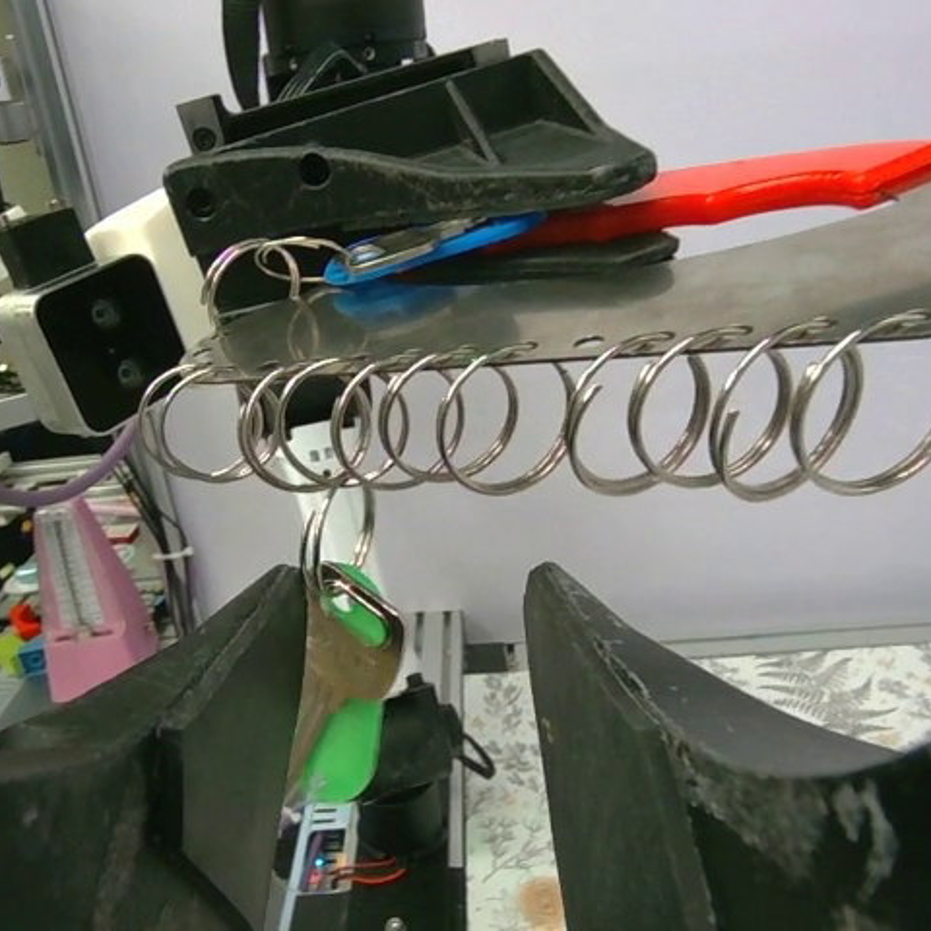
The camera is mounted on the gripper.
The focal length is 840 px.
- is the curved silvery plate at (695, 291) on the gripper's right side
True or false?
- True
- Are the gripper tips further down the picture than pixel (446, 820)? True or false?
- False
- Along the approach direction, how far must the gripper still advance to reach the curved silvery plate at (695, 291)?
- Approximately 2.0 cm
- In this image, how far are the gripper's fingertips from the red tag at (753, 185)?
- Approximately 9.4 cm
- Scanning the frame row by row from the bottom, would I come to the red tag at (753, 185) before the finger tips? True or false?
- False
